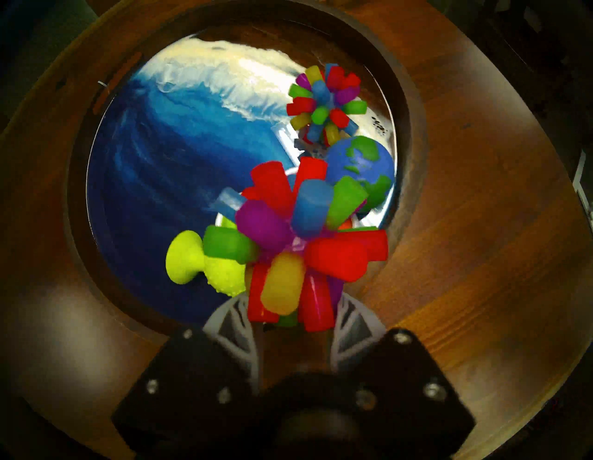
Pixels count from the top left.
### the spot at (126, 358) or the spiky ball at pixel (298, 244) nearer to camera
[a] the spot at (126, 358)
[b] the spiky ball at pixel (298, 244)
b

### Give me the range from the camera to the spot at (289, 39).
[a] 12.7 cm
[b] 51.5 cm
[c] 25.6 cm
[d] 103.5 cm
c

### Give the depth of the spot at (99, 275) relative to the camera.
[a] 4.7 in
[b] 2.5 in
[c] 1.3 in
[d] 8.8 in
d

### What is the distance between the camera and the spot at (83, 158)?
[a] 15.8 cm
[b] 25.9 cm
b

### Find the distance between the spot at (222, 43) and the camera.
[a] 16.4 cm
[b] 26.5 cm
b

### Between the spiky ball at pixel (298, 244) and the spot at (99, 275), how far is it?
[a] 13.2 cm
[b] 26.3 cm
b

